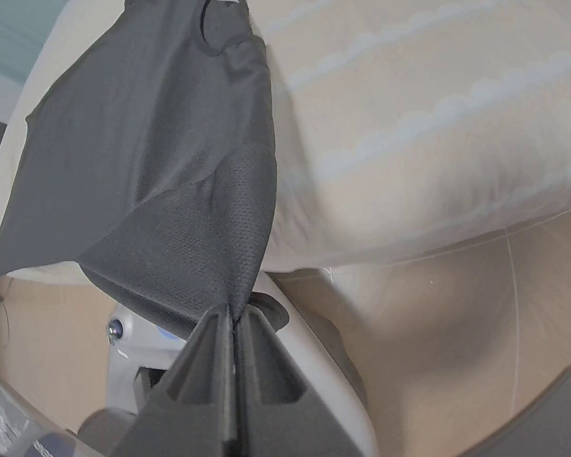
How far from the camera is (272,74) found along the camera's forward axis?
0.593ft

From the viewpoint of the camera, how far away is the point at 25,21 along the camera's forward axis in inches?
28.23

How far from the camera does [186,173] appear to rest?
18.2 centimetres

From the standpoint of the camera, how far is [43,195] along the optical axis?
0.864ft

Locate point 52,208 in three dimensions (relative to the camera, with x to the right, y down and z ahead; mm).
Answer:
(-326, -14, 251)

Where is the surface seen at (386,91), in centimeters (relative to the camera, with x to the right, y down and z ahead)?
(7.5, -9.1, 15.5)

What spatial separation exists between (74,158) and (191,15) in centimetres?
25.1

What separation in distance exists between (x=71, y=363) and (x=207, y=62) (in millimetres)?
1386

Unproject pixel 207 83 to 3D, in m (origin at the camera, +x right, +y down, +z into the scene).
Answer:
(-0.067, -0.130, 0.189)

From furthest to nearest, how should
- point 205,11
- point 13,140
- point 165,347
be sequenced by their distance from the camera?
1. point 13,140
2. point 165,347
3. point 205,11

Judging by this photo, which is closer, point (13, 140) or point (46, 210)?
point (46, 210)

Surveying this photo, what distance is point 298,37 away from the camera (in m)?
0.18

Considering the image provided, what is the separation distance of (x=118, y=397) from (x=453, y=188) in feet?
2.08

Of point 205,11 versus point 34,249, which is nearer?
point 205,11

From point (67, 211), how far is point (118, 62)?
0.23 metres

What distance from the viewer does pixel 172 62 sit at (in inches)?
7.70

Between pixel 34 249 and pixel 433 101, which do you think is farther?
pixel 34 249

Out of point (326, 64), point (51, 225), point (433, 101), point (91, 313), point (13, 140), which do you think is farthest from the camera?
point (91, 313)

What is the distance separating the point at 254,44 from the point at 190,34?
8.9 centimetres

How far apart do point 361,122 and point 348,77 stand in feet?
0.13

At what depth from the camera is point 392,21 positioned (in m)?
0.15

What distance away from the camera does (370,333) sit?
52.5 cm

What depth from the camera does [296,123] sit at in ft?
0.56
